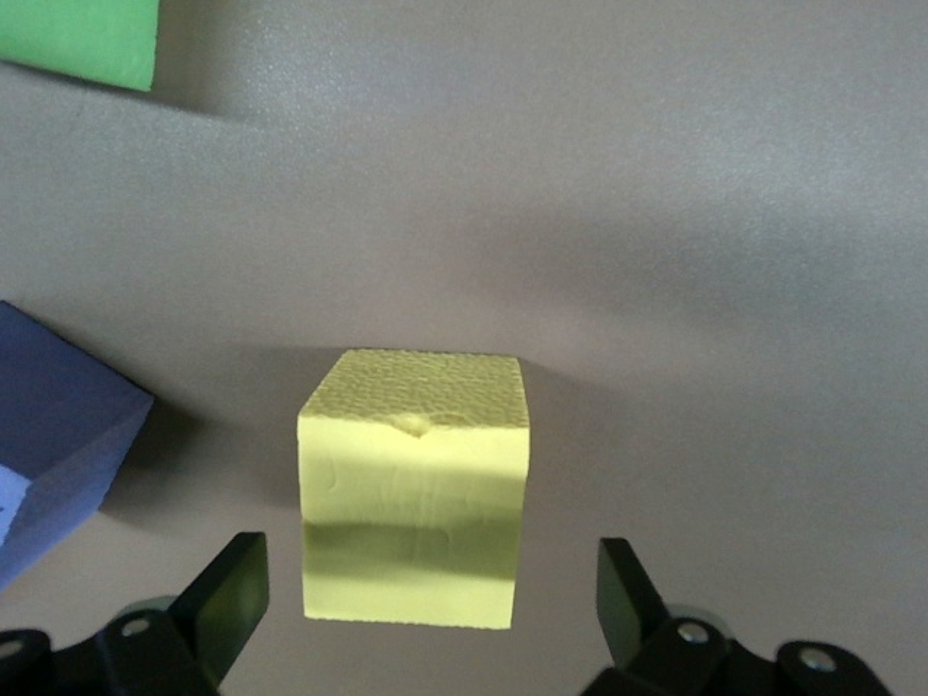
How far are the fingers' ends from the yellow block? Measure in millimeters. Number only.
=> 35
